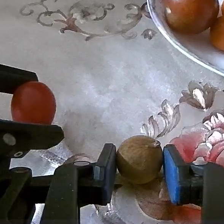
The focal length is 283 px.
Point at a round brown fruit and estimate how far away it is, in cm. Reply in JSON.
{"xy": [138, 158], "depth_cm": 13.8}
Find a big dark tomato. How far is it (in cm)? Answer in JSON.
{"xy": [191, 7], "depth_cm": 19.8}
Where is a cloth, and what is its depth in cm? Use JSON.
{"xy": [83, 57], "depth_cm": 23.0}
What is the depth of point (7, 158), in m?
0.117
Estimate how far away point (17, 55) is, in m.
0.231
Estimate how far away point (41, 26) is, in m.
0.252
